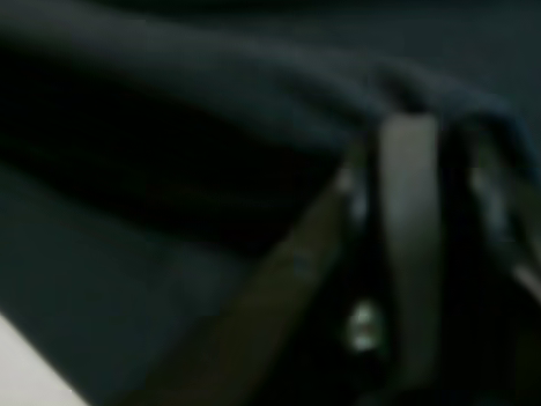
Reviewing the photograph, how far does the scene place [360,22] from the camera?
0.662 ft

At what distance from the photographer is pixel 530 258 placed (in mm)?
77

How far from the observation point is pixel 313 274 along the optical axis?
0.268 feet

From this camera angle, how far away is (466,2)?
0.189 m

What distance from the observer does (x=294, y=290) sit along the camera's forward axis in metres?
0.079
